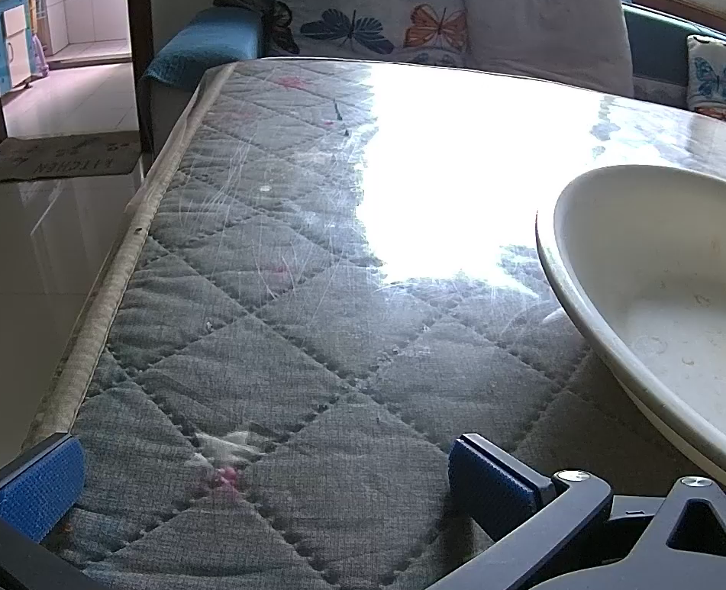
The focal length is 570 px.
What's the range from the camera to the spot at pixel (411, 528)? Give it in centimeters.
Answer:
14.6 cm or so.
